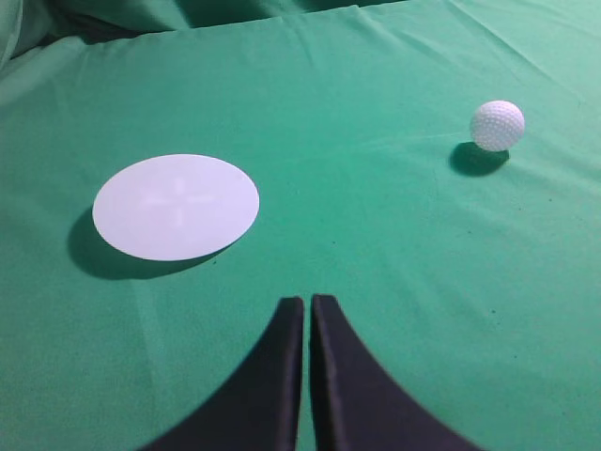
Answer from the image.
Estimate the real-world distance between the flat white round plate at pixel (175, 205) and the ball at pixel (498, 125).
25.0 centimetres
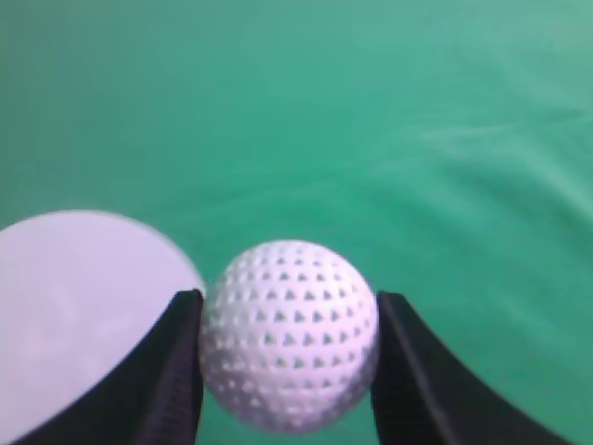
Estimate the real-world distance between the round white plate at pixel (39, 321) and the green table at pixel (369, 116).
18.5 centimetres
